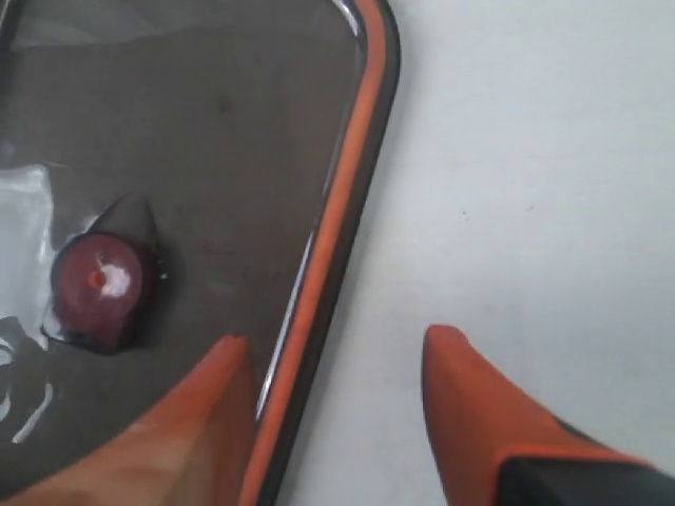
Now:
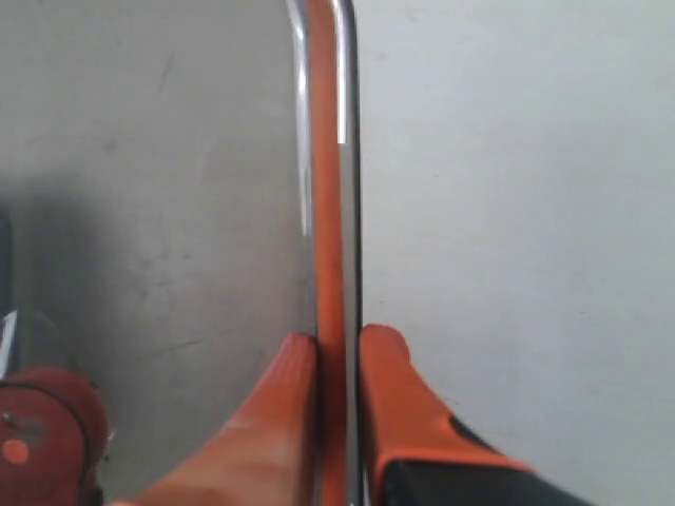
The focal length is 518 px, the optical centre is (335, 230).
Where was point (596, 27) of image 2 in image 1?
out of view
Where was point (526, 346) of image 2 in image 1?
[399, 262]
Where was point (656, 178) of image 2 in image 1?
[532, 18]
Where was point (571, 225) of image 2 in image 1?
[435, 95]
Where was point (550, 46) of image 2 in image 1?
out of view
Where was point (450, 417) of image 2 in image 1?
on the gripper
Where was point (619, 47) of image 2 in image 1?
out of view
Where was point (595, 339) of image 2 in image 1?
[480, 239]
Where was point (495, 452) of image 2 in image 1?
on the gripper
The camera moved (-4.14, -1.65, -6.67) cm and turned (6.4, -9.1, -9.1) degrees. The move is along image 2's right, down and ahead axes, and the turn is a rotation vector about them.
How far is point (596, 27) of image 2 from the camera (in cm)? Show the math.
Match in image 1: out of view, so can't triangulate
Estimated depth ≈ 25.9 cm
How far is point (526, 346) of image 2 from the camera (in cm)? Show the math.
Match in image 1: (399, 262)
Lens distortion: small
Without the rotation = (399, 262) rotated by (-6.4, 9.1, 9.1) degrees = (475, 340)
Disparity in x = 475 − 526 = -51 px
Pixels from centre = 475 − 335 = 140 px
Depth = (focal length × move right − pixels from centre × move ahead) ÷ disparity = (518 × (-4.14) − 140 × (-6.67)) ÷ (-51) = (-2144.52 − (-933.8)) ÷ (-51) = -1210.72 ÷ (-51) = 23.7 cm
